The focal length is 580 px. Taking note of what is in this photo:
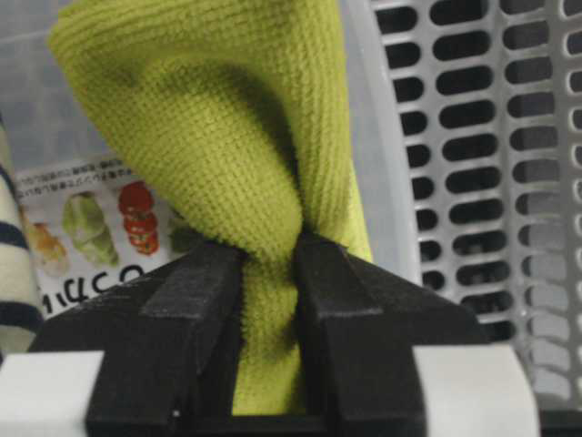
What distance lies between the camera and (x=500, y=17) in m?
0.231

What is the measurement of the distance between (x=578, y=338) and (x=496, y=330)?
3.3 cm

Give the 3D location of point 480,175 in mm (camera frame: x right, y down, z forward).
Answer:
(88, -17, 256)

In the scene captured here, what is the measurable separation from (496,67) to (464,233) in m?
0.070

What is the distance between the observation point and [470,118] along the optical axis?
251mm

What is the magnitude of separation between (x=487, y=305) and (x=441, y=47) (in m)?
0.112

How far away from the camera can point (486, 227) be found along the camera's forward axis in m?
0.248

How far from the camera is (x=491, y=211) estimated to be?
25.3cm

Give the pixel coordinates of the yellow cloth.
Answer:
(218, 136)

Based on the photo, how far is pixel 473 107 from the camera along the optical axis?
0.824 feet

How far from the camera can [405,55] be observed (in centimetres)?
23.5

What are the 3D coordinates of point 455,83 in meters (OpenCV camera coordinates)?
(0.074, -0.056, 0.245)

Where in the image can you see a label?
[87,223]

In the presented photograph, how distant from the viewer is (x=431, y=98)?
0.232 m

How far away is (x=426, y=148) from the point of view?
24.0 cm
